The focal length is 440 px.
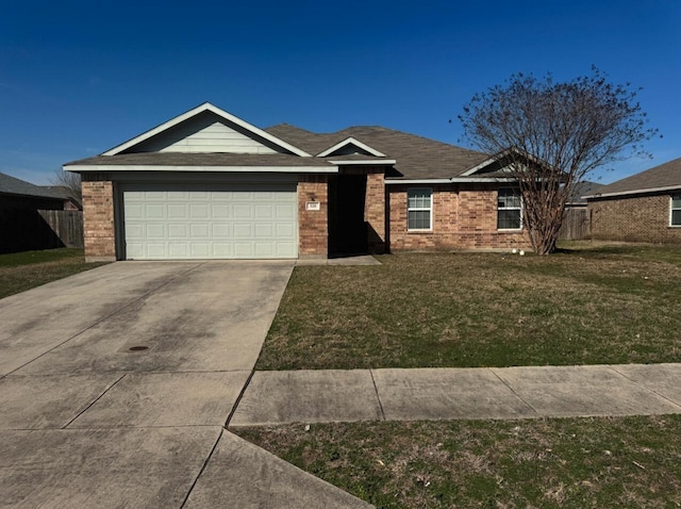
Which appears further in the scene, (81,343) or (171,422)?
(81,343)

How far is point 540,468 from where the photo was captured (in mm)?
3090

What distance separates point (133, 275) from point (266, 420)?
8.95 meters

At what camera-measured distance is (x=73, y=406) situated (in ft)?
13.6

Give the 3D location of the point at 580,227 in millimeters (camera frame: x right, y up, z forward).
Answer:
(15517, 1755, 28750)

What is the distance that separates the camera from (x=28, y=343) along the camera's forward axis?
611 cm

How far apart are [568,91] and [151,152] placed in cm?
1440

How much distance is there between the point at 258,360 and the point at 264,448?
2051 millimetres

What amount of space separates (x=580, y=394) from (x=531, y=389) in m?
0.44

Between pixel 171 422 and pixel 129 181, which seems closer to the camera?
pixel 171 422

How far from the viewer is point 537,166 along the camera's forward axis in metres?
16.7

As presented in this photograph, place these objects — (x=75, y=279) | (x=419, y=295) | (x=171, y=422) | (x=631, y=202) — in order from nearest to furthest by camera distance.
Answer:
(x=171, y=422)
(x=419, y=295)
(x=75, y=279)
(x=631, y=202)

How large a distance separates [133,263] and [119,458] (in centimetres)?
1136

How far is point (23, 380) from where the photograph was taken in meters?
4.78

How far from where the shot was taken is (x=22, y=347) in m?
5.92

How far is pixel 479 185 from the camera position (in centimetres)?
1773

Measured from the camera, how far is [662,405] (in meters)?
4.07

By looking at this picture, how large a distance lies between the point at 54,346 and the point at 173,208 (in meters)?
8.57

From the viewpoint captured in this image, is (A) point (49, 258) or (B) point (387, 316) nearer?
(B) point (387, 316)

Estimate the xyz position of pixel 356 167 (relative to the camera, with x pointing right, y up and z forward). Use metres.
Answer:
(0.63, 3.33, 17.06)

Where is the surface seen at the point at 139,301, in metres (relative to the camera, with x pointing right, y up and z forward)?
(-3.84, -0.91, 8.51)

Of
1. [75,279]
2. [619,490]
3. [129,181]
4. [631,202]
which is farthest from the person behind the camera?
[631,202]

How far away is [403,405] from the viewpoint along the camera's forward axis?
4.09 meters
